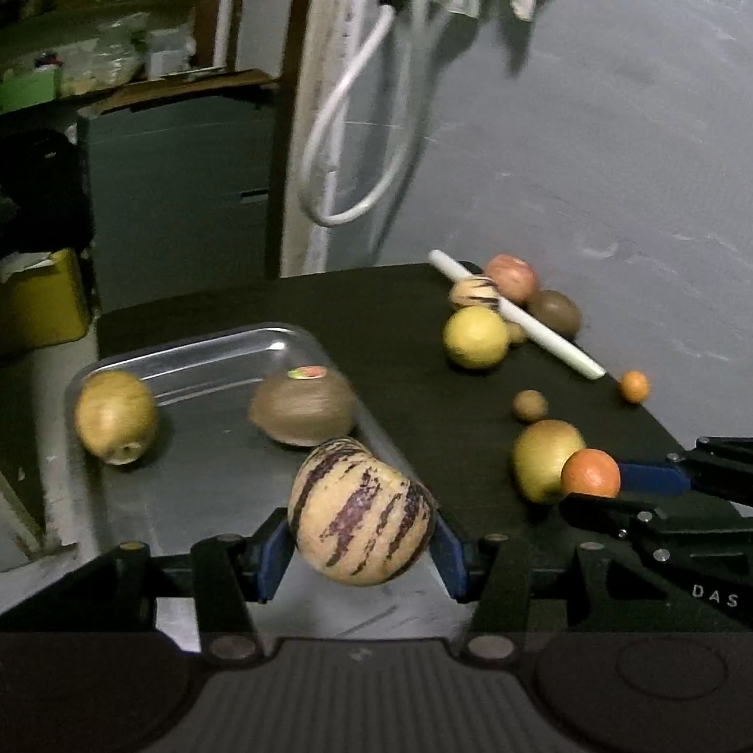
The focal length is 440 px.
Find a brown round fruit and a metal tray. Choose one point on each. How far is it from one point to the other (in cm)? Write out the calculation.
Brown round fruit: at (303, 406), depth ≈ 27.4 cm
Metal tray: at (191, 493), depth ≈ 25.9 cm
Difference across the image ≈ 8.9 cm
Depth difference = 27.4 − 25.9 = 1.5 cm
Total distance = √(difference across the image² + depth difference²) = √(8.9² + 1.5²) = 9.0 cm
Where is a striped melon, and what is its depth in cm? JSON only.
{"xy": [361, 514], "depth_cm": 13.0}
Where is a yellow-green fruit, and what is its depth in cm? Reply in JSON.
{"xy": [116, 416], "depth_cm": 23.4}
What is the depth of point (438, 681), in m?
0.051
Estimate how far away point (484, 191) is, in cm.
51.8
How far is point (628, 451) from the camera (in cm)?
35.5
